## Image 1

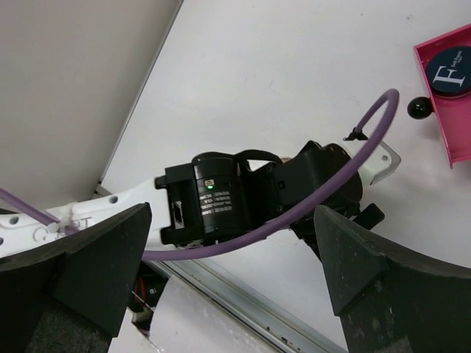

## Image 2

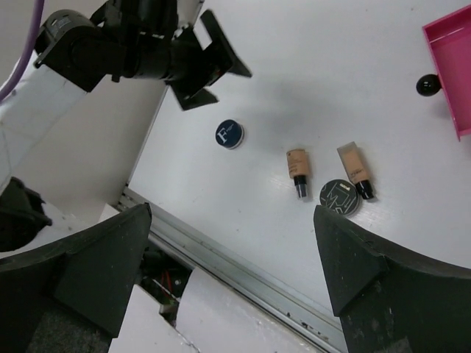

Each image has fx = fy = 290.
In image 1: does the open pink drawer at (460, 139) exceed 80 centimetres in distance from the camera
no

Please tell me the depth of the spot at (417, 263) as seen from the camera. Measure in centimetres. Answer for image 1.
7.4

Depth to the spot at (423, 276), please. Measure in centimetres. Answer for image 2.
6.0

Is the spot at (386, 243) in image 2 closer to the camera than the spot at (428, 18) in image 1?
yes

